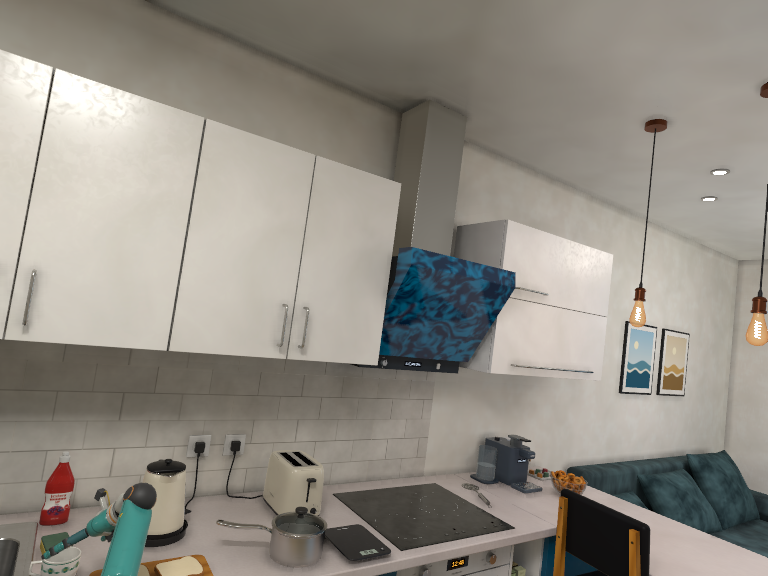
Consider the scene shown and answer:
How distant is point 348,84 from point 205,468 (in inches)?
69.24

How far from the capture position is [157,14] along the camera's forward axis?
1750 millimetres

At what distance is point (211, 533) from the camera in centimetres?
157.8

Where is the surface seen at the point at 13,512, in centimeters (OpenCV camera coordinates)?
(-121.0, 73.3, 153.6)

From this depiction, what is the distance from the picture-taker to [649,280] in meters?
3.707

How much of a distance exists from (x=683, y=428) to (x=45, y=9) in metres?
4.947

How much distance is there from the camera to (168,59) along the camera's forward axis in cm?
177.3

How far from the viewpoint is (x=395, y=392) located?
2371mm

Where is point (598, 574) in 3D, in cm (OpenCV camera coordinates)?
(94.1, 125.6, 206.2)

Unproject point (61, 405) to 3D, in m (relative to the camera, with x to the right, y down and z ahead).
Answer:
(-1.100, 0.401, 1.603)

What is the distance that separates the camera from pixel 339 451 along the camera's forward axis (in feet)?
7.214

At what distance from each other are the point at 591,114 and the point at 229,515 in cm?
225.2

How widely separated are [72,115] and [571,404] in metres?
3.104

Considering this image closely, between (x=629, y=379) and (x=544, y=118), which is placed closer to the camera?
(x=544, y=118)

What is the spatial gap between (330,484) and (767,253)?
4.382 m

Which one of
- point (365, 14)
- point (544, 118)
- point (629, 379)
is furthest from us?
point (629, 379)

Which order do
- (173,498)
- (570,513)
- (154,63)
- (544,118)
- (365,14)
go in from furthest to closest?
(544,118) → (570,513) → (154,63) → (365,14) → (173,498)

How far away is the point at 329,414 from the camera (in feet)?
7.110

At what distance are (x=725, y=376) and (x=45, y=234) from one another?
5.374m

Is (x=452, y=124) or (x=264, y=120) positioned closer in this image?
(x=264, y=120)

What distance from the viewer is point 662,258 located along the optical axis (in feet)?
12.512

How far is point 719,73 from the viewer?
1.709 meters

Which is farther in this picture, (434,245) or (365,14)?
(434,245)
